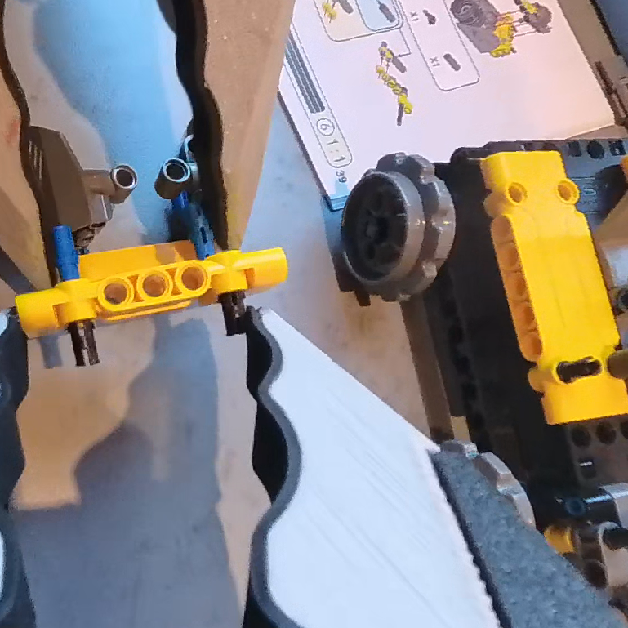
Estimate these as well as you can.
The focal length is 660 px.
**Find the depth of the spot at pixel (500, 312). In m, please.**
Roughly 0.203 meters from the viewpoint.

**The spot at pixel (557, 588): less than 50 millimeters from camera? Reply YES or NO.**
NO

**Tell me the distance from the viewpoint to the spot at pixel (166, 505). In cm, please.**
Roughly 16.6 centimeters from the viewpoint.

